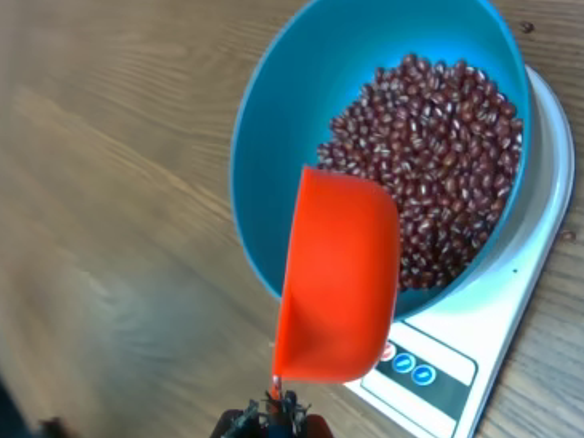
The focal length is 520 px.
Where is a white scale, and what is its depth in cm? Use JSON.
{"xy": [428, 386], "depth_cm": 29.8}
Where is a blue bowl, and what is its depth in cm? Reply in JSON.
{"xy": [396, 11], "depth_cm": 25.9}
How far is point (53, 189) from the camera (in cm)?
71.4
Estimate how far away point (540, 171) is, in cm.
23.9
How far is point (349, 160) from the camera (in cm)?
30.4
